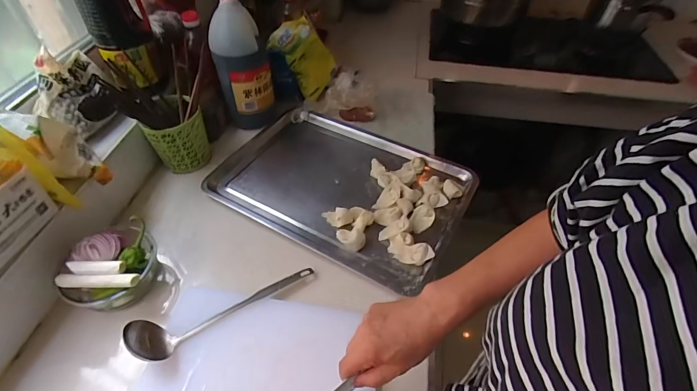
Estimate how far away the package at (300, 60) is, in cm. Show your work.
Opposite edges: (281, 24), (327, 86)
Real size ≈ 20.0 cm
Apparent size = sqrt((327 - 281)^2 + (86 - 24)^2) = 77 px
Focal length ≈ 370 px
Distance = focal length * real size / apparent size = 370 * 20.0 / 77 = 96.1 cm
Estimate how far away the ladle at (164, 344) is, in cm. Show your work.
Opposite edges: (122, 331), (315, 272)
Real size ≈ 30.5 cm
Apparent size = sqrt((315 - 122)^2 + (331 - 272)^2) = 202 px
Distance = focal length * real size / apparent size = 370 * 30.5 / 202 = 55.9 cm
